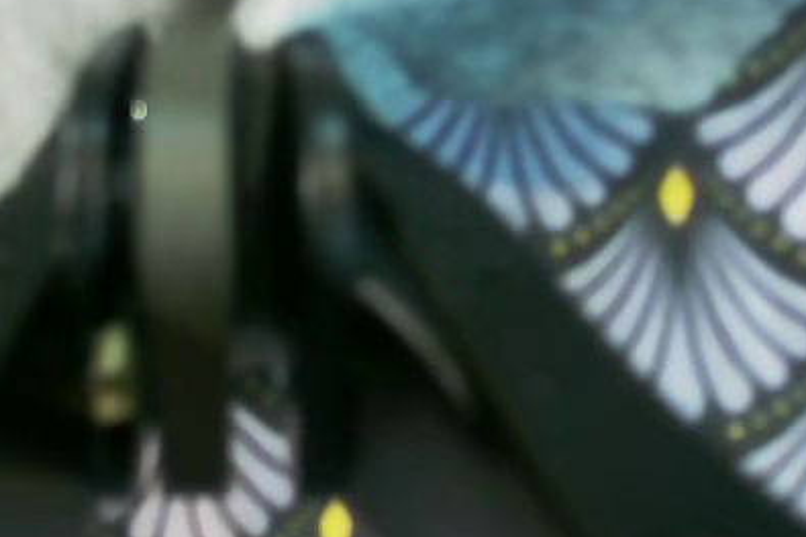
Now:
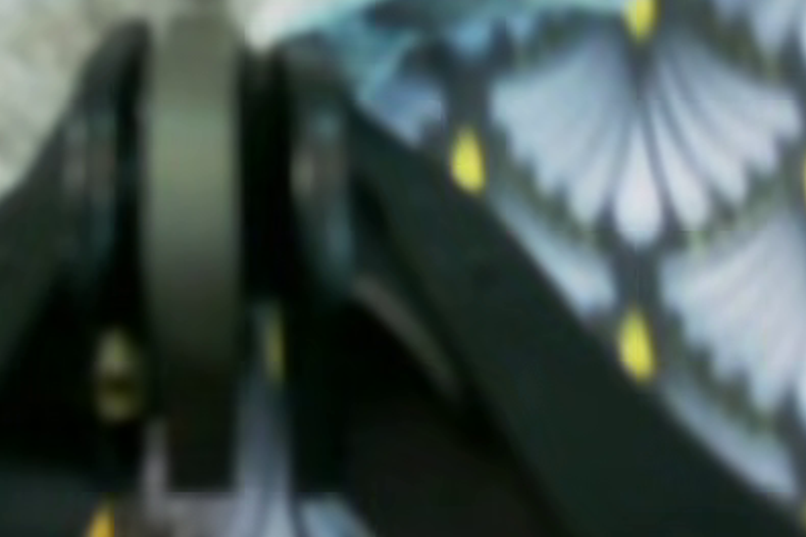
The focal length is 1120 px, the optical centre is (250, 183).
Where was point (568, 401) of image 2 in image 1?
on the gripper
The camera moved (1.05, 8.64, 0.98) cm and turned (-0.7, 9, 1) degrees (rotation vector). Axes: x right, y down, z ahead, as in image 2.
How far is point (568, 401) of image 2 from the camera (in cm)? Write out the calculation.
Same point in image 1: it moves with the camera, so can't triangulate
Depth ≈ 6.9 cm
